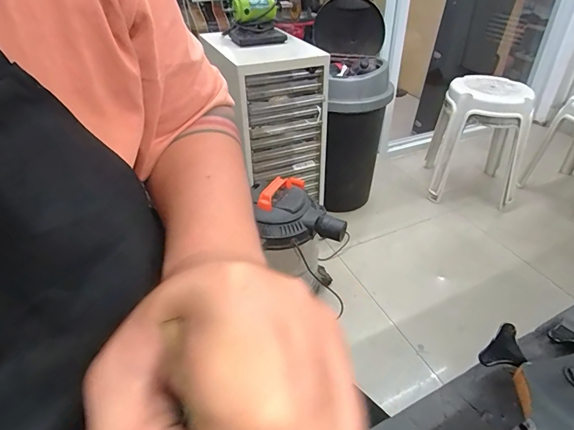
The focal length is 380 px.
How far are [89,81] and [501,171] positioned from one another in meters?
1.962

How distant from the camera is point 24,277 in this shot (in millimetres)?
193

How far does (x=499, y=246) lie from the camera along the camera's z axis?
1.420m

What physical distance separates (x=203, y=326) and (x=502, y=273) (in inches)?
56.85

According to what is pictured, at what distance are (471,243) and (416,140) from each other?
2.451 ft

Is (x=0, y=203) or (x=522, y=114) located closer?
(x=0, y=203)

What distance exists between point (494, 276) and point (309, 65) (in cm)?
97.4

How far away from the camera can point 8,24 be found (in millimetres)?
176

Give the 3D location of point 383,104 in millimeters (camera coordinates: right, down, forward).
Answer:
(366, -415, 1389)

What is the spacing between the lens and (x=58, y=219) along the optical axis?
7.78 inches

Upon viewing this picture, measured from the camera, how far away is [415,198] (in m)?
1.769

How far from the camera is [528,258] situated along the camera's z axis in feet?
4.587

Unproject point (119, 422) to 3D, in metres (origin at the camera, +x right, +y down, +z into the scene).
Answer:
(-0.054, 0.068, 0.131)

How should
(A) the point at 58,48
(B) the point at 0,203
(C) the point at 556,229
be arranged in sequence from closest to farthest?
(B) the point at 0,203
(A) the point at 58,48
(C) the point at 556,229

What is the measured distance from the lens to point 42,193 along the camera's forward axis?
19.1 centimetres

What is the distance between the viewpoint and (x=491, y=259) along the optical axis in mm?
1389

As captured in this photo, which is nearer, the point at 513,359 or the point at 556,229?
the point at 513,359

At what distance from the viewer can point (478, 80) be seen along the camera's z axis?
154.8 cm

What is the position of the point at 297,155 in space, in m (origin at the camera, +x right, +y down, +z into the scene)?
(0.039, -0.201, 1.253)

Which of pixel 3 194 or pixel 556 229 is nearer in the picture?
pixel 3 194

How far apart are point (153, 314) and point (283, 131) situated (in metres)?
1.104

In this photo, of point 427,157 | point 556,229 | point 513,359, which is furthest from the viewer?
point 427,157

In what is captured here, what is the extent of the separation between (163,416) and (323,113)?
113.9cm
